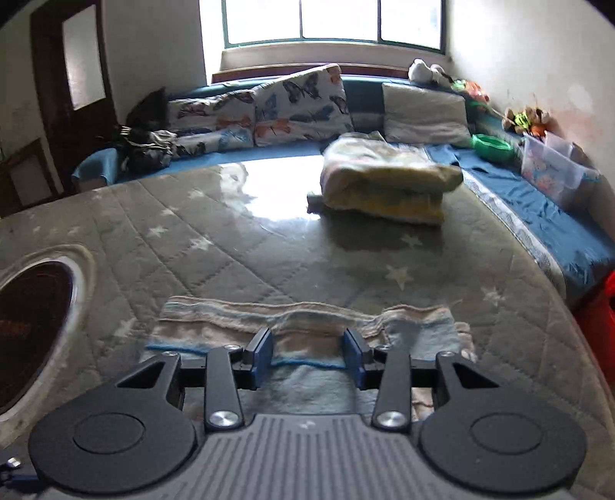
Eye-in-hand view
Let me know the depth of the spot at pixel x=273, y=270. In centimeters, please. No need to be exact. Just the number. 24
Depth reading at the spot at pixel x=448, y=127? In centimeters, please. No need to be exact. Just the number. 151
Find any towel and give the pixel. x=308, y=319
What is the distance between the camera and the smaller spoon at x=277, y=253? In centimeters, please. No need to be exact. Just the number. not in frame
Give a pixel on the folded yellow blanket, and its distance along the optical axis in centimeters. x=384, y=185, 28 centimeters
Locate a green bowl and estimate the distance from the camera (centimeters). x=494, y=146, 126 centimeters
